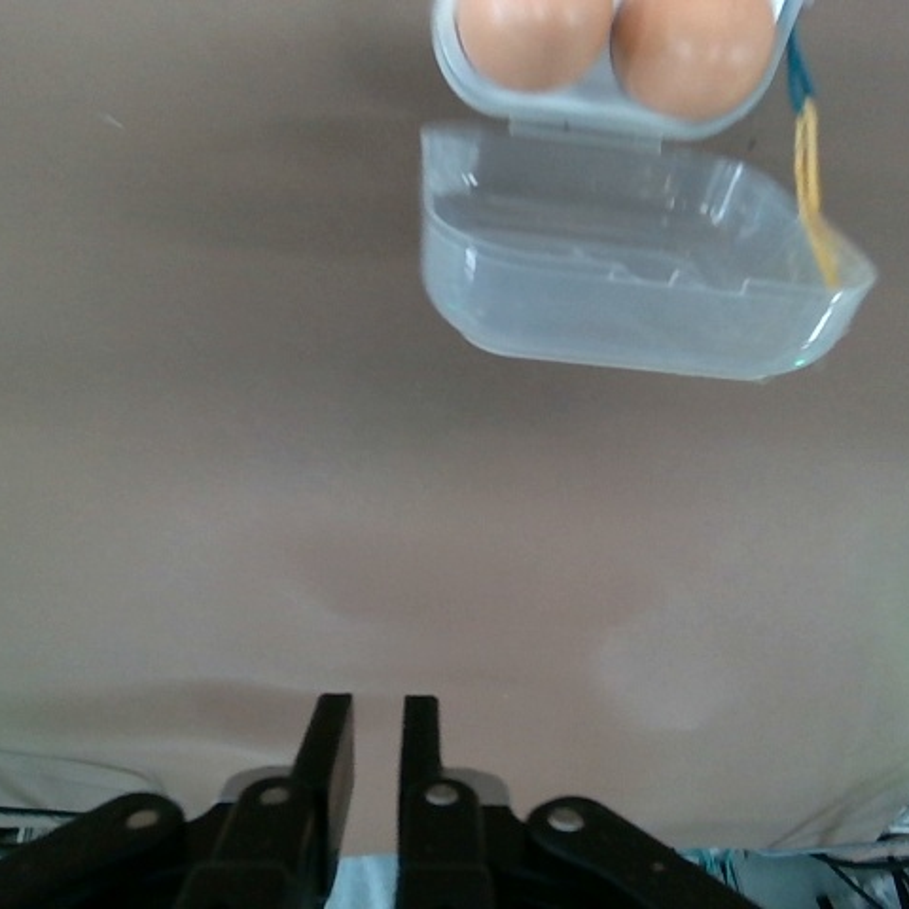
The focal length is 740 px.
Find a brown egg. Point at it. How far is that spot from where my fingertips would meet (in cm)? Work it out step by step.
Where the fingertips would meet: at (378, 740), depth ≈ 16.4 cm
Brown egg: at (529, 46), depth ≈ 19.8 cm
Ahead = object depth − fingertip depth = 19.8 − 16.4 = 3.4 cm
Right of the fingertips ≈ 3.9 cm
Down from the fingertips ≈ -17.5 cm
Distance = √(ahead² + right² + down²) = √(3.4² + 3.9² + (-17.5)²) = 18.2 cm
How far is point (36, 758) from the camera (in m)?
0.566
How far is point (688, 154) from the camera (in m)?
0.251
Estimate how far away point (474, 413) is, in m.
0.341
